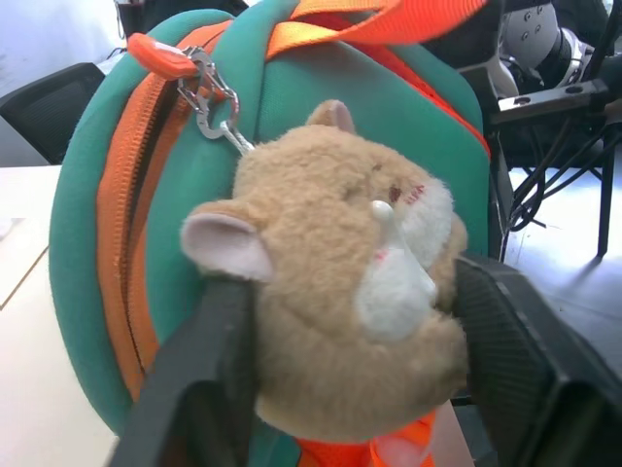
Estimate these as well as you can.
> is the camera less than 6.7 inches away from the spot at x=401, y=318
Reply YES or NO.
YES
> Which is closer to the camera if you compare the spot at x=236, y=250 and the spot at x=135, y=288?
The spot at x=236, y=250
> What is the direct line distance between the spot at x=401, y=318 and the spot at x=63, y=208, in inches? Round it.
4 inches
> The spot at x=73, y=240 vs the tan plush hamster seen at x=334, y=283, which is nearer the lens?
The tan plush hamster seen at x=334, y=283
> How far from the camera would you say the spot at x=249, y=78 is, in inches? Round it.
4 inches
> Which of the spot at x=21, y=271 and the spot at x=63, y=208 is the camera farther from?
The spot at x=21, y=271
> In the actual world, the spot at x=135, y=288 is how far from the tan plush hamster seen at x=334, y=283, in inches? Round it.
2 inches
